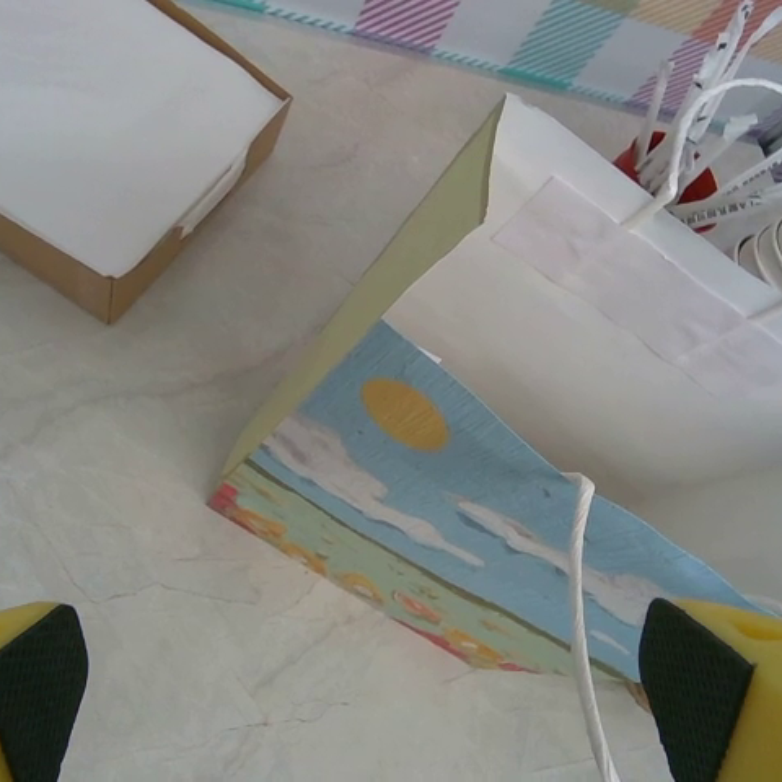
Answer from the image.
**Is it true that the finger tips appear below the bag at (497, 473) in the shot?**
Yes.

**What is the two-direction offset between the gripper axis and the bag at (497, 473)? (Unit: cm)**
Move the gripper 4 cm right and 3 cm down.

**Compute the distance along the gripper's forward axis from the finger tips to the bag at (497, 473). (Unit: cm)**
9 cm.

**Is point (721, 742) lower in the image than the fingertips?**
Yes.

